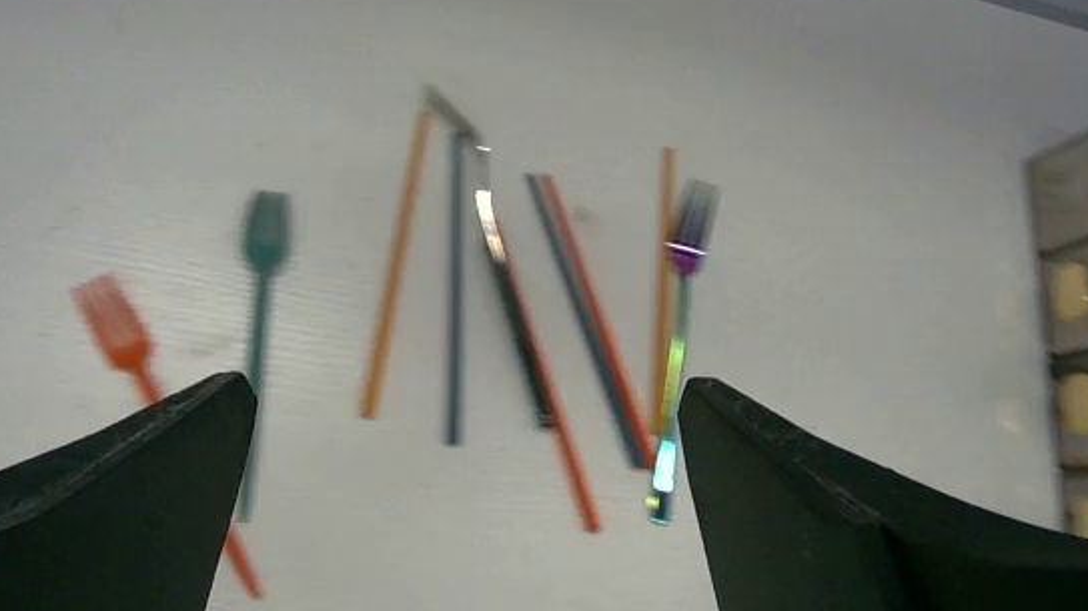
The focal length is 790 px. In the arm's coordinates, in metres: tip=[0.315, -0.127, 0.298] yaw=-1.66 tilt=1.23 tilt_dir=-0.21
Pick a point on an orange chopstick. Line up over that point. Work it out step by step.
Orange chopstick: at (375, 371)
Where the gripper would land: (321, 501)
Gap right in the image ≈ 0.024 m
Gap up in the image ≈ 0.069 m
Image right, in the arm's axes = (cos(yaw), sin(yaw)) = (cos(-1.66), sin(-1.66)) = (-0.089, -0.996)
Image up, in the arm's axes = (-sin(yaw), cos(yaw)) = (0.996, -0.089)
Move = gap right × image right + gap up × image up = 0.024 × (-0.089, -0.996) + 0.069 × (0.996, -0.089) = (0.067, -0.030) m
Goal = tip + move = (0.315, -0.127) + (0.067, -0.030) = (0.382, -0.157) m
Length of the move = √(0.067² + (-0.030)²) = 0.073 m
Lined up to begin with (within 0.02 m)? 0.073 ≥ 0.02, so no
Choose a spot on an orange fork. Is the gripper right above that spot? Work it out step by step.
Orange fork: at (123, 335)
Where the gripper would land: (321, 501)
Gap right in the image ≈ -0.106 m
Gap up in the image ≈ 0.080 m
Image right, in the arm's axes = (cos(yaw), sin(yaw)) = (cos(-1.66), sin(-1.66)) = (-0.089, -0.996)
Image up, in the arm's axes = (-sin(yaw), cos(yaw)) = (0.996, -0.089)
Move = gap right × image right + gap up × image up = -0.106 × (-0.089, -0.996) + 0.080 × (0.996, -0.089) = (0.089, 0.098) m
Goal = tip + move = (0.315, -0.127) + (0.089, 0.098) = (0.404, -0.029) m
Length of the move = √(0.089² + 0.098²) = 0.132 m
Lined up (within 0.02 m)? 0.132 ≥ 0.02, so no
